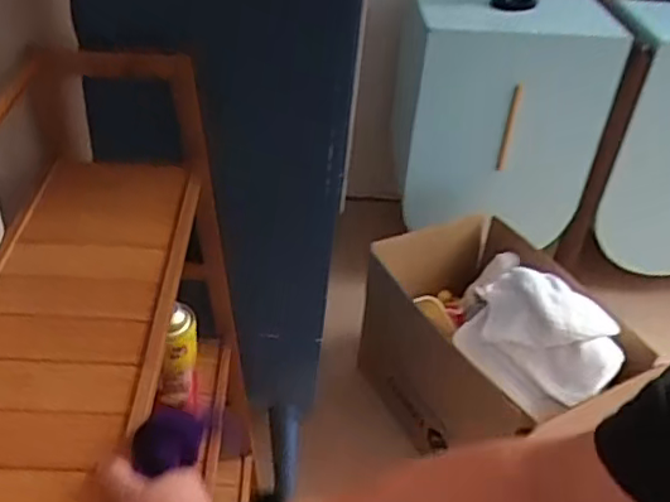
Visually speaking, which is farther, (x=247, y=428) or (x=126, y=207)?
(x=247, y=428)

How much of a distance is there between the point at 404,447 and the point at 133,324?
4.030 ft

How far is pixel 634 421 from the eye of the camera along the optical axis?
0.367m

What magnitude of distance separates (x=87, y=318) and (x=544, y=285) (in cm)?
124.3

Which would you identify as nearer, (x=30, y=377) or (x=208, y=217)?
(x=30, y=377)

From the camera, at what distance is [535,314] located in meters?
1.659

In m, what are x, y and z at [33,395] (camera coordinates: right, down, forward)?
(-0.270, 0.129, 0.624)

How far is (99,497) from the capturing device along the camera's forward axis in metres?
0.559

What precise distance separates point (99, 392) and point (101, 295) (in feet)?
0.397

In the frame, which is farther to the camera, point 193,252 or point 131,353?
point 193,252

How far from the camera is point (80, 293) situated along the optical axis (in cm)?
72.3

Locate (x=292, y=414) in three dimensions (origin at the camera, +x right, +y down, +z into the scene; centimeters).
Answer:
(-8.2, 31.0, 133.3)

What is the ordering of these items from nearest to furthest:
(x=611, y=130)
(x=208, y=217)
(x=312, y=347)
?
1. (x=208, y=217)
2. (x=312, y=347)
3. (x=611, y=130)

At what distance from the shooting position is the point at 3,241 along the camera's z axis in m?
0.768

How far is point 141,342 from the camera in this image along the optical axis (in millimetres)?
698

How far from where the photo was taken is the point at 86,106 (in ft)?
2.844

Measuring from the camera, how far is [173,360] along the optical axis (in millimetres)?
895

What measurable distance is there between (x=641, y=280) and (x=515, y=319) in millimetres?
982

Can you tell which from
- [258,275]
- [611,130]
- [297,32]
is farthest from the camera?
[611,130]

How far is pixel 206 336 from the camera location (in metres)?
1.178

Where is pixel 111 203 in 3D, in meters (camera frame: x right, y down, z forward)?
(-0.270, -0.057, 0.844)

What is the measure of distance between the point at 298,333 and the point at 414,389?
2.296 feet

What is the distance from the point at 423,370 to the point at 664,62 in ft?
5.366
